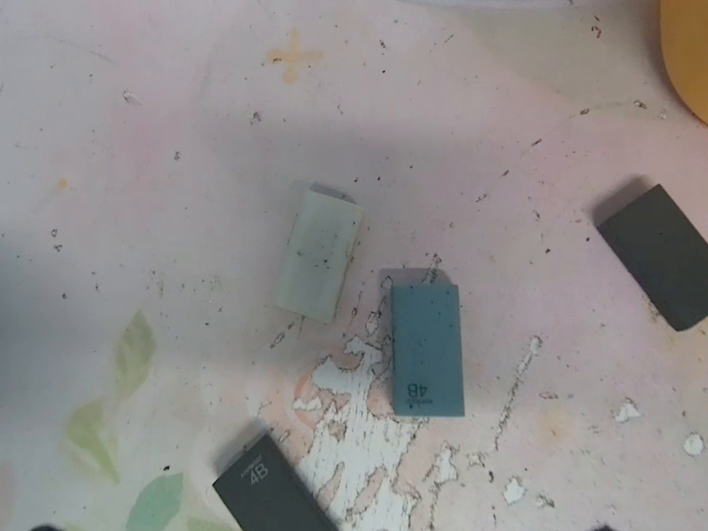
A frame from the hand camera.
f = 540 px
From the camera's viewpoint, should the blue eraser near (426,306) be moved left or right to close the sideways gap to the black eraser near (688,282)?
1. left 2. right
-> 2
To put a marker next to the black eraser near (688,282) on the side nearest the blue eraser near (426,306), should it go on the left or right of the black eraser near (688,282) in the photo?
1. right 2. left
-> 2
